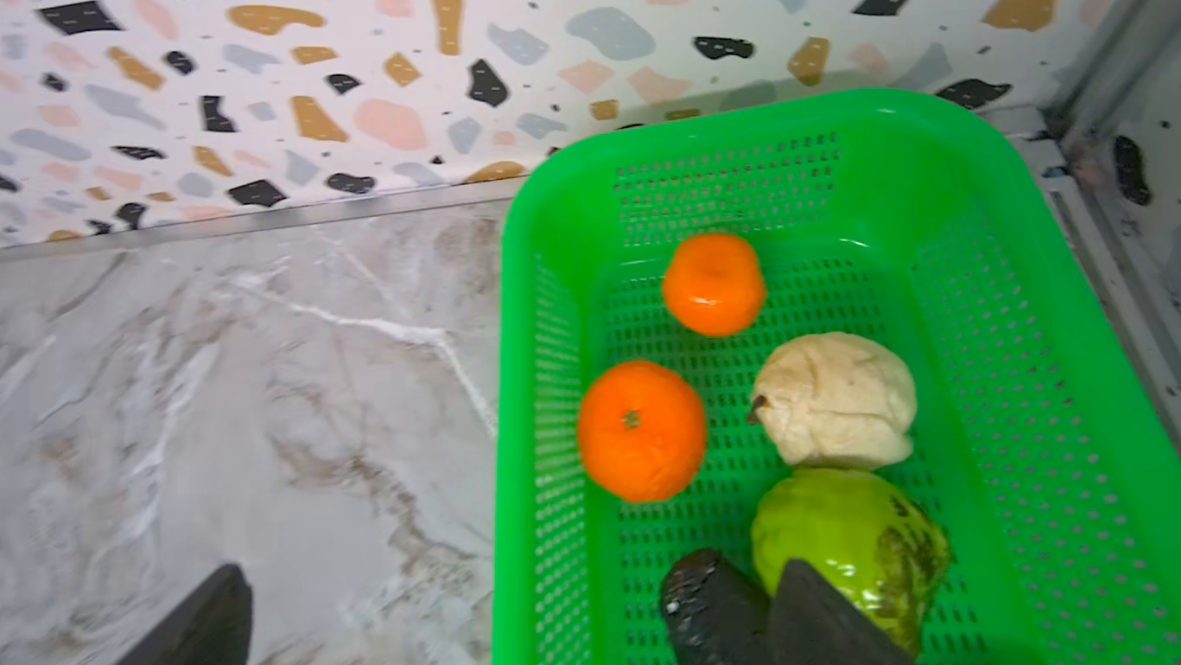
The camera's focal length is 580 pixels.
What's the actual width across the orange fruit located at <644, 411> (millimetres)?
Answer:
That'd be about 69mm.
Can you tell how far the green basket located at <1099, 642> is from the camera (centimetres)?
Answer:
Roughly 23.6cm from the viewpoint.
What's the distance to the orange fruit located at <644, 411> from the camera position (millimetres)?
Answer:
I'd estimate 314mm.
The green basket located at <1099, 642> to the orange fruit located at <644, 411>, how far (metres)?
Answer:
Looks like 0.198m.
